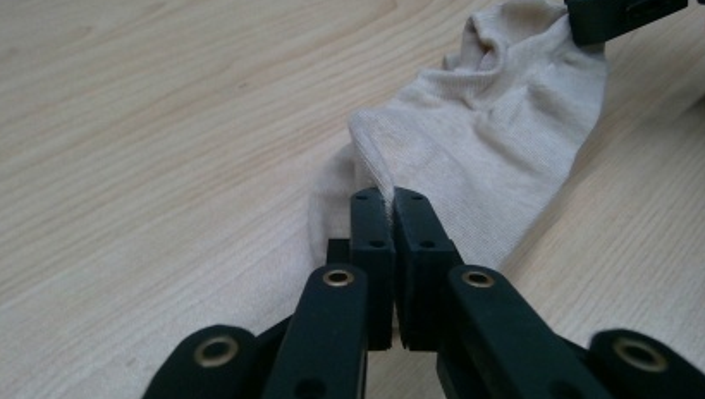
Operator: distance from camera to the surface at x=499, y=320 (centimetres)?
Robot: Roughly 6 centimetres from the viewpoint.
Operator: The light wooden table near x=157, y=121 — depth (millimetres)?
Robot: 191 millimetres.
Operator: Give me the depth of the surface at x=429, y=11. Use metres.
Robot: Around 0.26 metres.
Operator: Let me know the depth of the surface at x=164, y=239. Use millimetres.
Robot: Maybe 152 millimetres.
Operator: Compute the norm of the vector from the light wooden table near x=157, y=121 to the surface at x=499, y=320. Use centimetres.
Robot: About 19 centimetres, straight-line.
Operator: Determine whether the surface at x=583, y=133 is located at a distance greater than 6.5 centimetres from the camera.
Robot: yep
